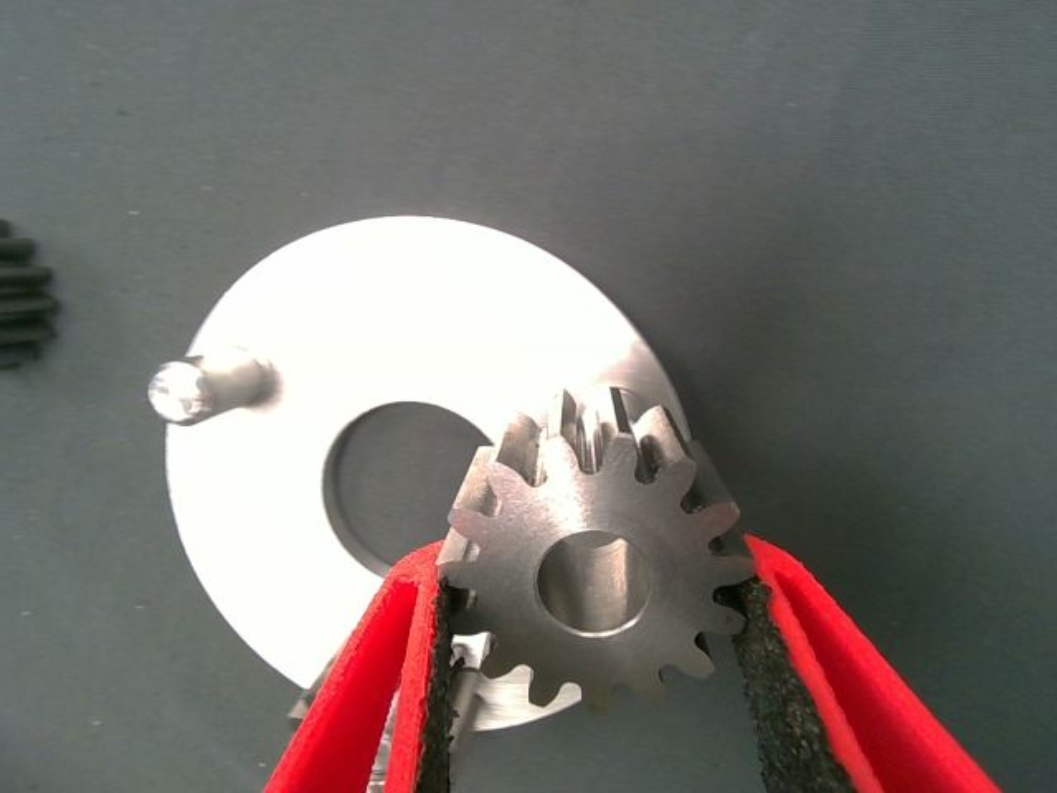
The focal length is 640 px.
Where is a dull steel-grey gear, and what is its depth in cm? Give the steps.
Position in the image: (597, 602)
Edge pixels: (455, 586), (736, 512)
Size in the image = √((736 − 455)² + (586 − 512)²) = 291 px
Physical size ≈ 3.7 cm
Depth = focal length × physical size / size in the image = 640 × 3.7 / 291 = 8.1 cm
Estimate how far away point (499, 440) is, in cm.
8.6
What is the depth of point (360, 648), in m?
0.07
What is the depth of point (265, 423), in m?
0.16
